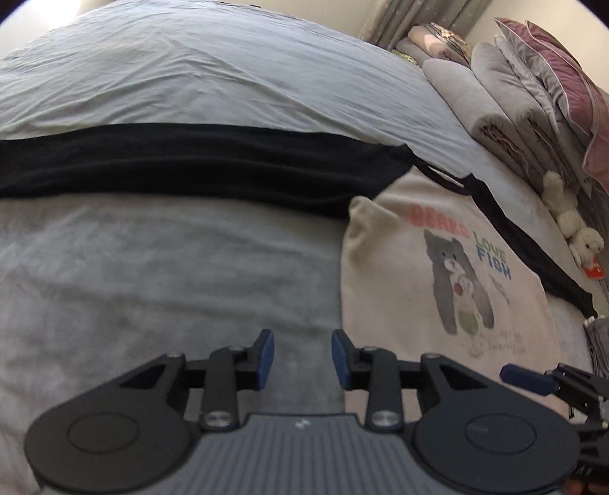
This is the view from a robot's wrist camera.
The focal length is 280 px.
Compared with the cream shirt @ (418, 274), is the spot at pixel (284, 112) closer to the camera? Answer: no
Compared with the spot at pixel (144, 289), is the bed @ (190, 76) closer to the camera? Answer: no
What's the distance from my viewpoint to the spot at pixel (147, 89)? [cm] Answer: roughly 27.9cm
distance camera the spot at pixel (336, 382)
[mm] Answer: roughly 180mm
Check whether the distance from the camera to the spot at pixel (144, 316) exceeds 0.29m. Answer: no
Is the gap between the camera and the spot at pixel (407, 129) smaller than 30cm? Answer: no
